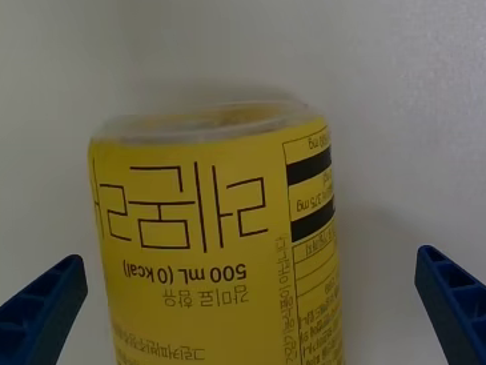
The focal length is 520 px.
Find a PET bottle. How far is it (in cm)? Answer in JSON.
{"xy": [224, 315], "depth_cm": 11.5}
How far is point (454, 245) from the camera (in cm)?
16.8
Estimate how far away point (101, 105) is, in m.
0.180
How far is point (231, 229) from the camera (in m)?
0.112
